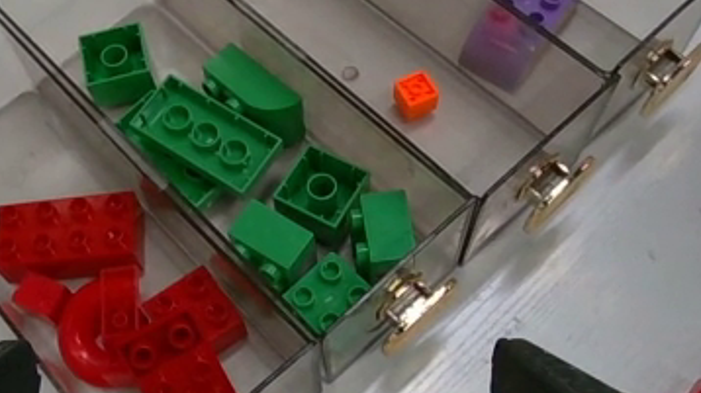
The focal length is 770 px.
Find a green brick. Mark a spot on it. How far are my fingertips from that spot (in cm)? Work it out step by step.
Where the fingertips would meet: pixel (257, 356), depth ≈ 14.9 cm
Green brick: pixel (275, 243), depth ≈ 31.4 cm
Ahead = object depth − fingertip depth = 31.4 − 14.9 = 16.5 cm
Right of the fingertips ≈ 0.1 cm
Down from the fingertips ≈ -2.8 cm
Distance = √(ahead² + right² + down²) = √(16.5² + 0.1² + (-2.8)²) = 16.7 cm
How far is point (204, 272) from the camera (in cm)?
32.7
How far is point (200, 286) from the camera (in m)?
0.323
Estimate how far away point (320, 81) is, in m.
0.315
